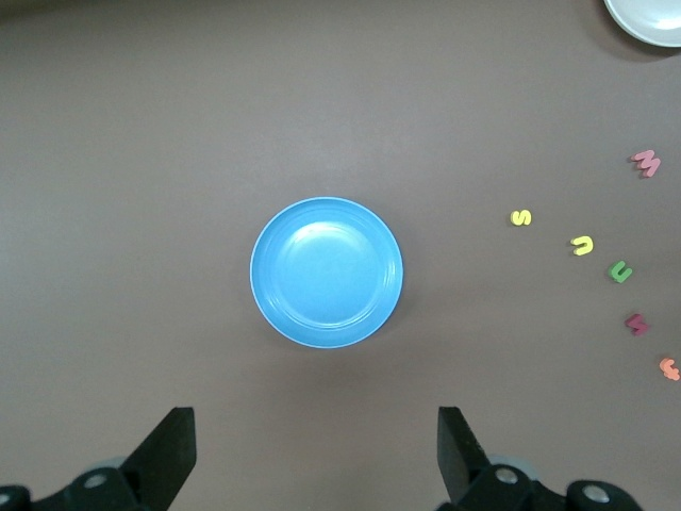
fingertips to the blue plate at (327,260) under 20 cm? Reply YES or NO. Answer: NO
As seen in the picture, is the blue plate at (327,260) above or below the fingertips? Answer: above
